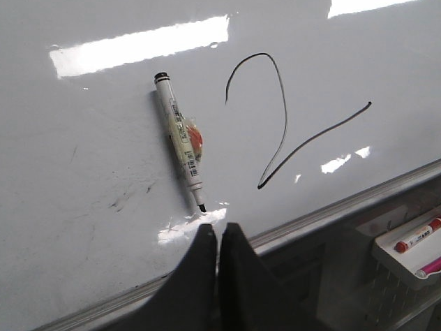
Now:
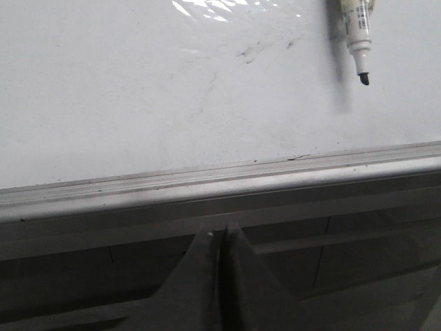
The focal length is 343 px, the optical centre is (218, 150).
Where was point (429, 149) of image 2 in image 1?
[257, 241]
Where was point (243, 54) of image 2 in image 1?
[114, 205]
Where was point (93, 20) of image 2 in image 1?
out of view
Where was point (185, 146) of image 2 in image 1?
[77, 291]
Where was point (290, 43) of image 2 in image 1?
[149, 188]
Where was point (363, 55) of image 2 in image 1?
[198, 192]
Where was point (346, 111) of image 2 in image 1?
[197, 228]
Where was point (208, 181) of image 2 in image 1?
[101, 315]
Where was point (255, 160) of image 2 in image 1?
[137, 286]
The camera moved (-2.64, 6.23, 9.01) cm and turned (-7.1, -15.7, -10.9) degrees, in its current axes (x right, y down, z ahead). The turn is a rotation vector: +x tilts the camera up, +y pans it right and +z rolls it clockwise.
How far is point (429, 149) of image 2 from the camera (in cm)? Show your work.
Match in image 1: (257, 241)
Lens distortion: small
Corrected for the turn = (257, 241) rotated by (7.1, 15.7, 10.9) degrees = (340, 216)
Disparity in x = 340 - 429 = -89 px
Pixels from centre = 340 - 218 = 122 px
Depth = (focal length * move right - pixels from centre * move ahead) / disparity = (343 * (-2.64) - 122 * 9.01) / (-89) = (-905.52 - 1099.22) / (-89) = -2004.74 / (-89) = 22.5 cm
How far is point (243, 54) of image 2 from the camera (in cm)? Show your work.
Match in image 1: (114, 205)
Lens distortion: small
Corrected for the turn = (114, 205) rotated by (7.1, 15.7, 10.9) degrees = (207, 150)
Disparity in y = 150 - 54 = 96 px
Pixels from centre = 150 - 150 = 0 px
Depth = (focal length * move down - pixels from centre * move ahead) / disparity = (343 * 6.23 - 0 * 9.01) / 96 = (2136.89 - 0) / 96 = 2136.89 / 96 = 22.3 cm
